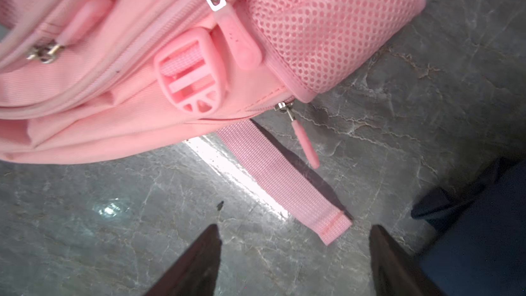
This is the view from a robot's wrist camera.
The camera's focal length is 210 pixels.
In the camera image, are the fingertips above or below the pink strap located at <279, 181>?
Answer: The fingertips appear below the pink strap located at <279, 181> in the camera image.
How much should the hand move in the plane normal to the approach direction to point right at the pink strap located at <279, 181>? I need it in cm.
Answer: Shift 1 cm left and 2 cm down.
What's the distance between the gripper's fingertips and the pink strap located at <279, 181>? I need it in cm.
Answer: That's about 6 cm.
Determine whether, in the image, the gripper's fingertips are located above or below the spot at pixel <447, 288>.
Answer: In the image, the gripper's fingertips are above the spot at pixel <447, 288>.
